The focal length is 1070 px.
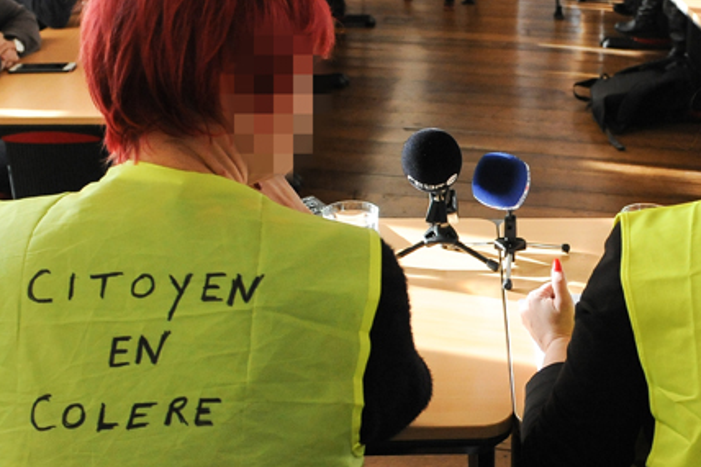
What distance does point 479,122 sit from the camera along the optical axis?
514 cm

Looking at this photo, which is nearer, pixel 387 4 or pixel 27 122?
pixel 27 122

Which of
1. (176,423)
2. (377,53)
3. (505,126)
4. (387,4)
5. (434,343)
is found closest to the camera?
(176,423)

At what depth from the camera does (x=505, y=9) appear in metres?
7.61

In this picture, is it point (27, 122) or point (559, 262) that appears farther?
point (27, 122)

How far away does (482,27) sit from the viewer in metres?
7.06

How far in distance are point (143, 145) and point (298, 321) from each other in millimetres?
279

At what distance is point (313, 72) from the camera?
48.0 inches

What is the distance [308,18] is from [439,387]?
593mm

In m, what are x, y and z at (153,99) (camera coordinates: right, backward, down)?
(-0.19, -1.12, -0.13)

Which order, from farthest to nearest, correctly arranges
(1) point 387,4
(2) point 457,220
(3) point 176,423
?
1. (1) point 387,4
2. (2) point 457,220
3. (3) point 176,423

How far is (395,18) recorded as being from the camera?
7.41m

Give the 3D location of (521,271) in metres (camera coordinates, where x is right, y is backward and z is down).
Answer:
(0.30, -1.87, 0.07)

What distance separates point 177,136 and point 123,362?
0.25m

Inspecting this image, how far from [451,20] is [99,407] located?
6546mm

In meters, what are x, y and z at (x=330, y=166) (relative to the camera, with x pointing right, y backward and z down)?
(-0.08, -4.62, -0.28)

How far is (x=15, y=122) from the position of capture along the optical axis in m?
2.91

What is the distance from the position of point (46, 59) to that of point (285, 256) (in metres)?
2.67

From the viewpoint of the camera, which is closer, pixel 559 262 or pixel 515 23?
pixel 559 262

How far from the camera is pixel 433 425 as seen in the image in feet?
4.68

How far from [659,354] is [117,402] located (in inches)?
20.6

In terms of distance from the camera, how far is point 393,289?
3.53ft

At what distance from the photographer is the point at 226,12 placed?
110cm
